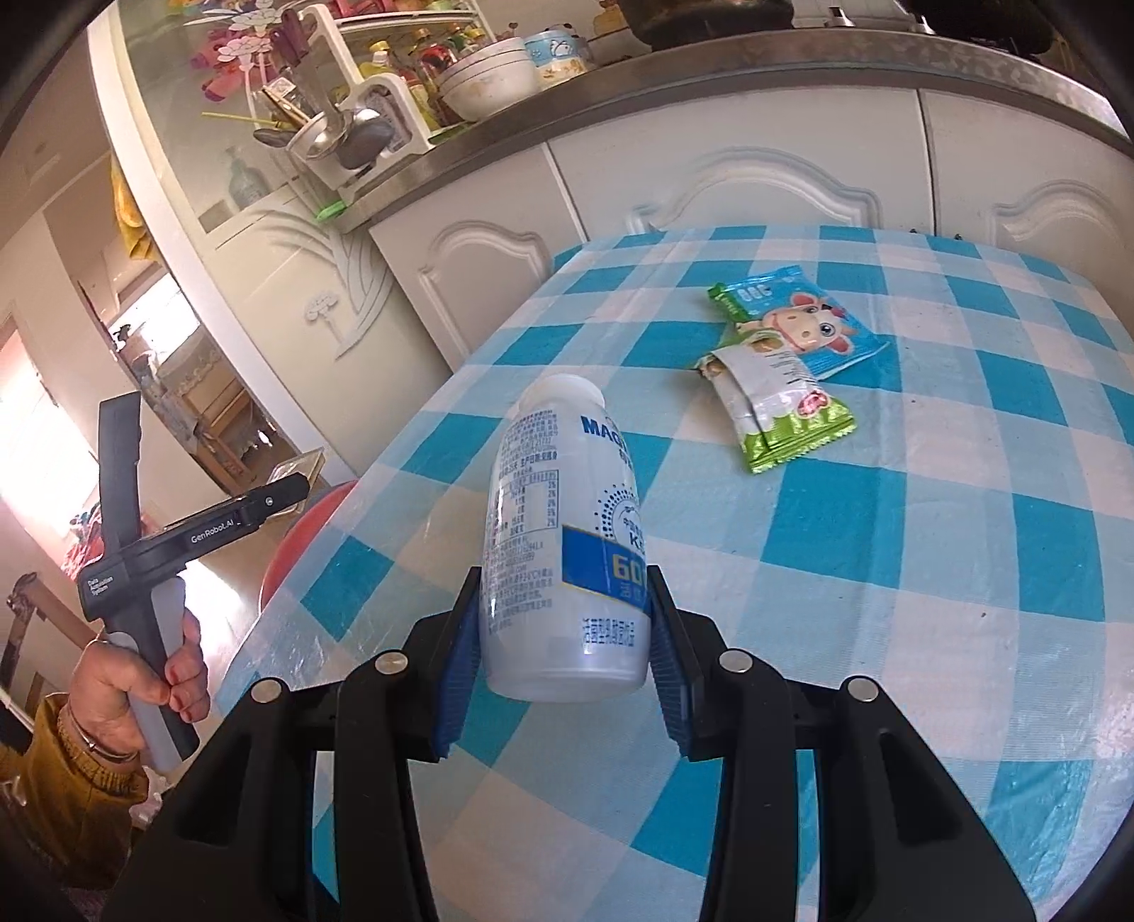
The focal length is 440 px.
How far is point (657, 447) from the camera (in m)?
0.209
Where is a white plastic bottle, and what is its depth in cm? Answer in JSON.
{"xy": [565, 622], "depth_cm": 8.7}
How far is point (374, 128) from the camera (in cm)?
43.6
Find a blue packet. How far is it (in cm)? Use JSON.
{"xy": [781, 302], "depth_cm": 23.5}
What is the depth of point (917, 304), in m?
0.212
